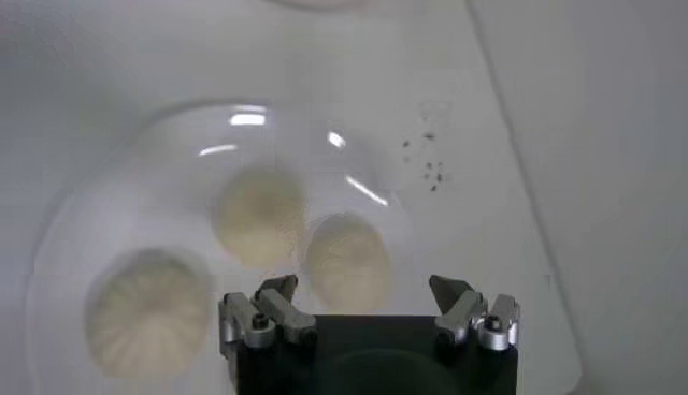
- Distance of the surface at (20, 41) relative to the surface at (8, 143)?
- 88 mm.
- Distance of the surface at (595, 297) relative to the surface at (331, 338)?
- 419 mm.
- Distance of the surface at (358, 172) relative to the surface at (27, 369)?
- 301 mm.
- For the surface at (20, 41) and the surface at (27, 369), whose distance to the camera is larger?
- The surface at (20, 41).
